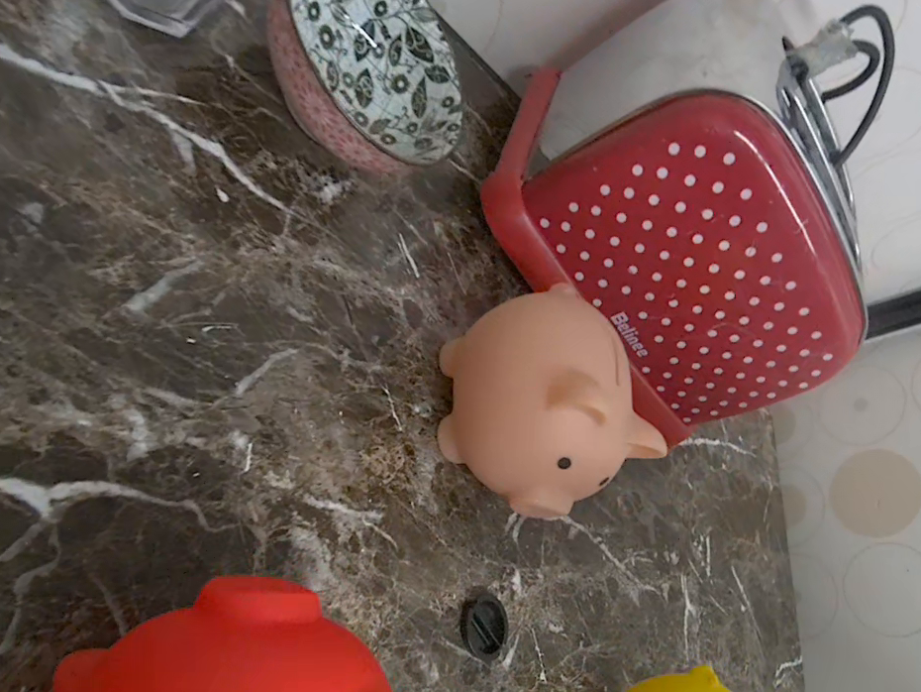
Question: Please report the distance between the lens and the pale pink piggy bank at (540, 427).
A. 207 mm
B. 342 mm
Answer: B.

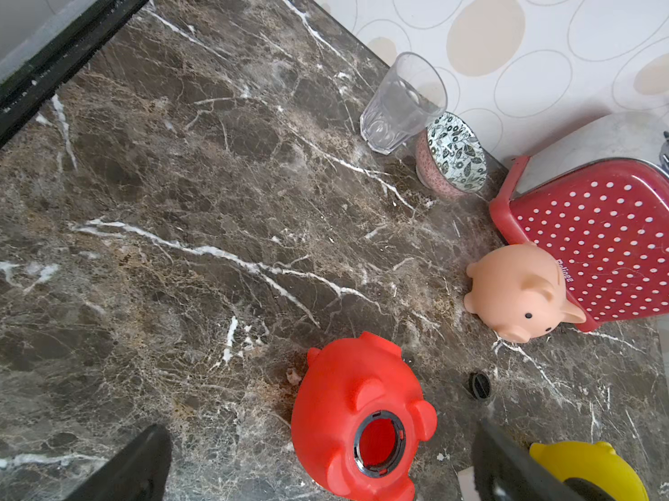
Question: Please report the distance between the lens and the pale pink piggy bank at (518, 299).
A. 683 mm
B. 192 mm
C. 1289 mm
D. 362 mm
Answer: D.

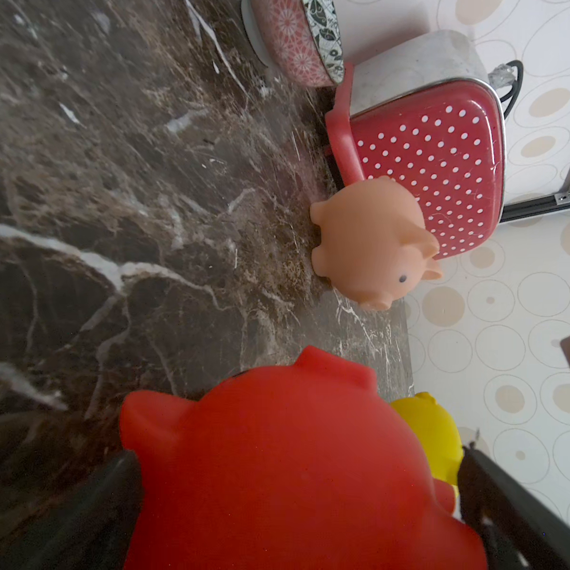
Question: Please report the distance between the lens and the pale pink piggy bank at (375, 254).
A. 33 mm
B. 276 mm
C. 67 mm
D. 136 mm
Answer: B.

